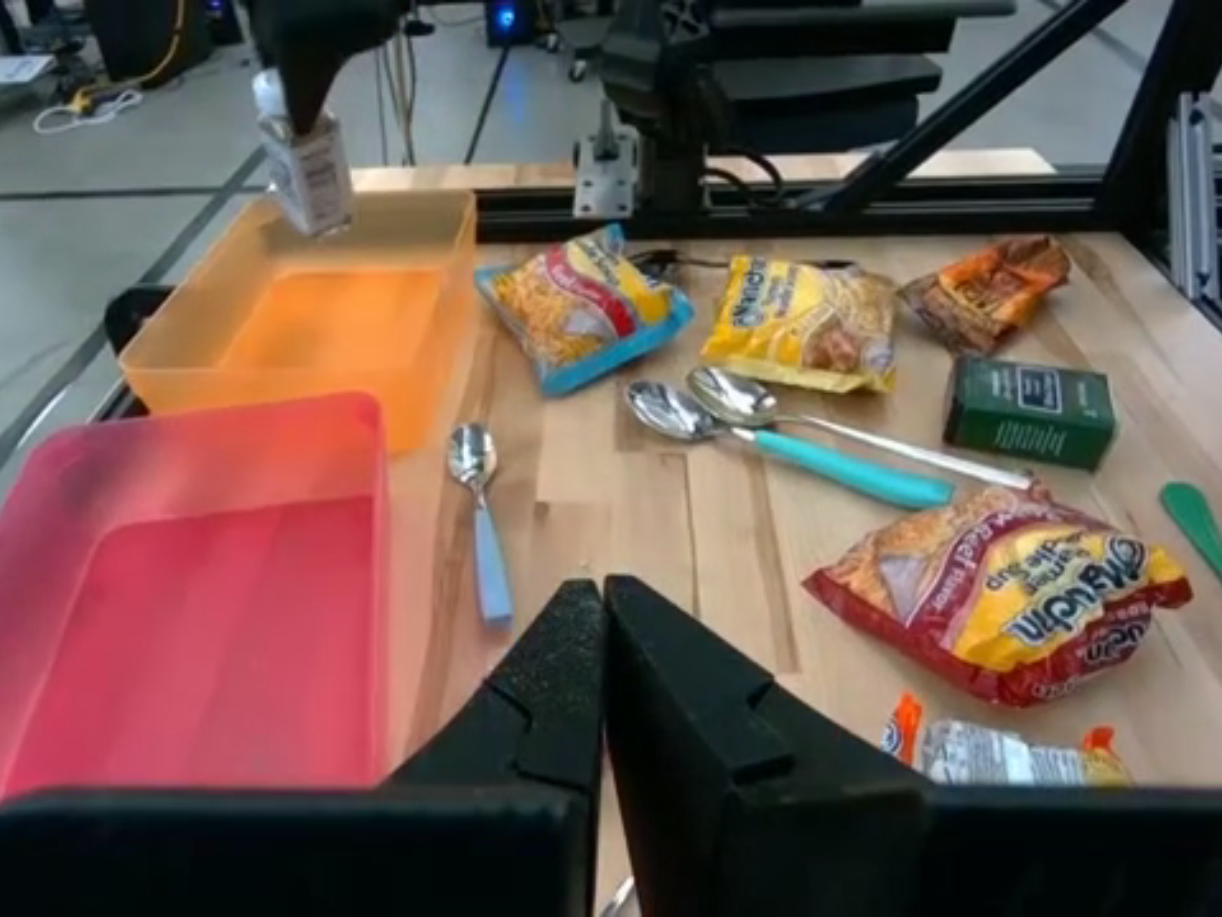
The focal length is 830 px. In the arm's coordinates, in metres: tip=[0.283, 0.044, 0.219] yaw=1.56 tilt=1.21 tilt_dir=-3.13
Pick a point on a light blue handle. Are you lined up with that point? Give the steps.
Light blue handle: pixel (902, 487)
Going straight down, the gripper lands: below the picture
Offset right in the picture ≈ 0.176 m
Offset up in the picture ≈ 0.257 m
Picture right, in the arm's axes = (cos(yaw), sin(yaw)) = (cos(1.56), sin(1.56)) = (0.011, 1.000)
Picture up, in the arm's axes = (-sin(yaw), cos(yaw)) = (-1.000, 0.011)
Move = offset right × picture right + offset up × picture up = 0.176 × (0.011, 1.000) + 0.257 × (-1.000, 0.011) = (-0.255, 0.179) m
New position = tip + move = (0.283, 0.044) + (-0.255, 0.179) = (0.028, 0.223) m
Length of the move = √((-0.255)² + 0.179²) = 0.312 m
Lined up (within 0.02 m)? 0.312 ≥ 0.02, so no
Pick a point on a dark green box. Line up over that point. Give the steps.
Dark green box: pixel (1032, 411)
Going straight down, the gripper lands: below the picture
Offset right in the picture ≈ 0.257 m
Offset up in the picture ≈ 0.294 m
Picture right, in the arm's axes = (cos(yaw), sin(yaw)) = (cos(1.56), sin(1.56)) = (0.011, 1.000)
Picture up, in the arm's axes = (-sin(yaw), cos(yaw)) = (-1.000, 0.011)
Move = offset right × picture right + offset up × picture up = 0.257 × (0.011, 1.000) + 0.294 × (-1.000, 0.011) = (-0.291, 0.260) m
New position = tip + move = (0.283, 0.044) + (-0.291, 0.260) = (-0.008, 0.304) m
Length of the move = √((-0.291)² + 0.260²) = 0.390 m
Lined up before moving (within 0.02 m)? 0.390 ≥ 0.02, so no
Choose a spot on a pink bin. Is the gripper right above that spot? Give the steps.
Pink bin: pixel (154, 658)
Going straight down, the gripper lands: below the picture
Offset right in the picture ≈ -0.213 m
Offset up in the picture ≈ 0.178 m
Picture right, in the arm's axes = (cos(yaw), sin(yaw)) = (cos(1.56), sin(1.56)) = (0.011, 1.000)
Picture up, in the arm's axes = (-sin(yaw), cos(yaw)) = (-1.000, 0.011)
Move = offset right × picture right + offset up × picture up = -0.213 × (0.011, 1.000) + 0.178 × (-1.000, 0.011) = (-0.180, -0.211) m
New position = tip + move = (0.283, 0.044) + (-0.180, -0.211) = (0.103, -0.167) m
Length of the move = √((-0.180)² + (-0.211)²) = 0.277 m
Lined up (within 0.02 m)? 0.277 ≥ 0.02, so no
